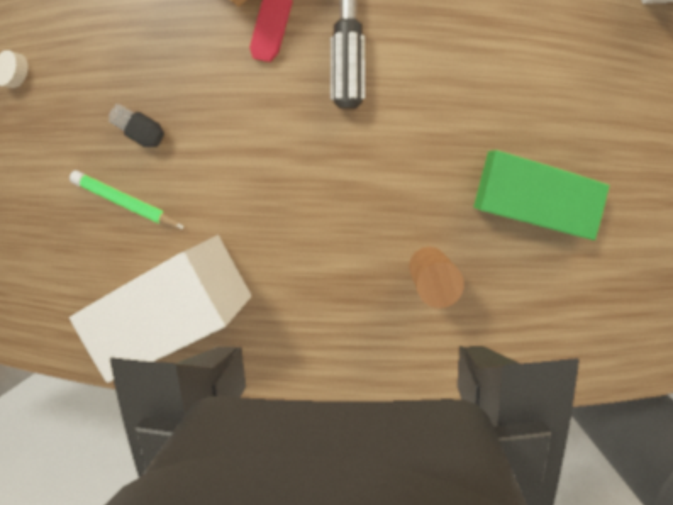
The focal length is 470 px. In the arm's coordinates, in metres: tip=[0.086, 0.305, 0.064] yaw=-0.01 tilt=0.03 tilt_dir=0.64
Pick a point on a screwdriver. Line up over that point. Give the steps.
Screwdriver: pixel (348, 27)
Where the gripper would land: (356, 276)
Gap right in the image: about -0.001 m
Gap up in the image: about 0.140 m
Image right, in the arm's axes = (cos(yaw), sin(yaw)) = (cos(-0.01), sin(-0.01)) = (1.000, -0.010)
Image up, in the arm's axes = (-sin(yaw), cos(yaw)) = (0.010, 1.000)
Move = gap right * image right + gap up * image up = -0.001 * (1.000, -0.010) + 0.140 * (0.010, 1.000) = (0.000, 0.140) m
Goal = tip + move = (0.086, 0.305) + (0.000, 0.140) = (0.086, 0.445) m
Distance to move = sqrt(0.000^2 + 0.140^2) = 0.140 m
Already lined up (within 0.02 m)? 0.140 >= 0.02, so no
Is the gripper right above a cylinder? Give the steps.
Cylinder: pixel (436, 277)
Where the gripper would land: (356, 276)
Gap right in the image: about 0.040 m
Gap up in the image: about 0.009 m
Image right, in the arm's axes = (cos(yaw), sin(yaw)) = (cos(-0.01), sin(-0.01)) = (1.000, -0.010)
Image up, in the arm's axes = (-sin(yaw), cos(yaw)) = (0.010, 1.000)
Move = gap right * image right + gap up * image up = 0.040 * (1.000, -0.010) + 0.009 * (0.010, 1.000) = (0.040, 0.009) m
Goal = tip + move = (0.086, 0.305) + (0.040, 0.009) = (0.126, 0.314) m
Distance to move = sqrt(0.040^2 + 0.009^2) = 0.041 m
Lined up (within 0.02 m)? 0.041 >= 0.02, so no
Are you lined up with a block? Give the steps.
Block: pixel (165, 307)
Where the gripper would land: (356, 276)
Gap right in the image: about -0.094 m
Gap up in the image: about -0.002 m
Image right, in the arm's axes = (cos(yaw), sin(yaw)) = (cos(-0.01), sin(-0.01)) = (1.000, -0.010)
Image up, in the arm's axes = (-sin(yaw), cos(yaw)) = (0.010, 1.000)
Move = gap right * image right + gap up * image up = -0.094 * (1.000, -0.010) + (-0.002) * (0.010, 1.000) = (-0.094, -0.001) m
Goal = tip + move = (0.086, 0.305) + (-0.094, -0.001) = (-0.008, 0.304) m
Distance to move = sqrt((-0.094)^2 + (-0.001)^2) = 0.094 m
Lined up (within 0.02 m)? 0.094 >= 0.02, so no
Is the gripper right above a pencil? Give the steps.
Pencil: pixel (122, 199)
Where the gripper would land: (356, 276)
Gap right in the image: about -0.142 m
Gap up in the image: about 0.050 m
Image right, in the arm's axes = (cos(yaw), sin(yaw)) = (cos(-0.01), sin(-0.01)) = (1.000, -0.010)
Image up, in the arm's axes = (-sin(yaw), cos(yaw)) = (0.010, 1.000)
Move = gap right * image right + gap up * image up = -0.142 * (1.000, -0.010) + 0.050 * (0.010, 1.000) = (-0.141, 0.051) m
Goal = tip + move = (0.086, 0.305) + (-0.141, 0.051) = (-0.055, 0.356) m
Distance to move = sqrt((-0.141)^2 + 0.051^2) = 0.150 m
Lined up (within 0.02 m)? 0.150 >= 0.02, so no
